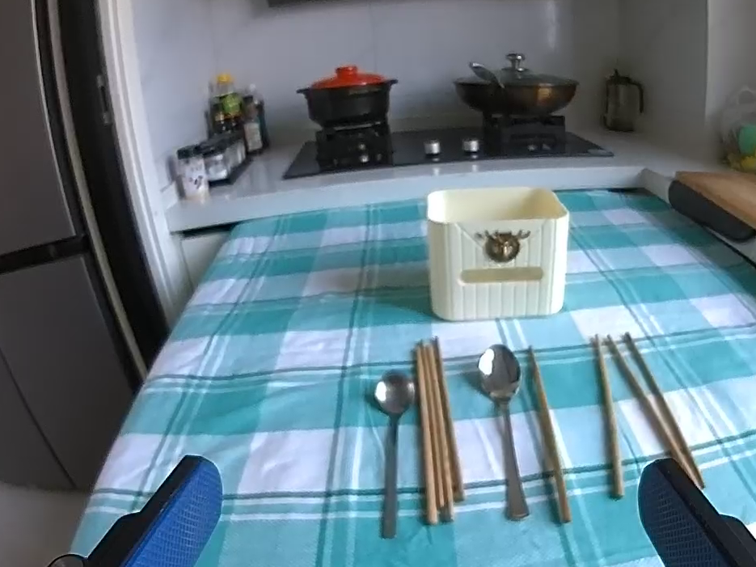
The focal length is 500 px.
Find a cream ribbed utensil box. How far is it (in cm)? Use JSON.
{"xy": [496, 246], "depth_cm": 54.6}
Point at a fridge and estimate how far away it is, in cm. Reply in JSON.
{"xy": [33, 326], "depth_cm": 93.5}
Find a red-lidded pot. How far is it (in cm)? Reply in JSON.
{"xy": [352, 95], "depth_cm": 108.1}
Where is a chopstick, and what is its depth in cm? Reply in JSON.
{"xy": [545, 413], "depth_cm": 44.2}
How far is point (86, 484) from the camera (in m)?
1.204
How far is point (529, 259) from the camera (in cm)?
55.5
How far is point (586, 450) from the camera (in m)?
0.406
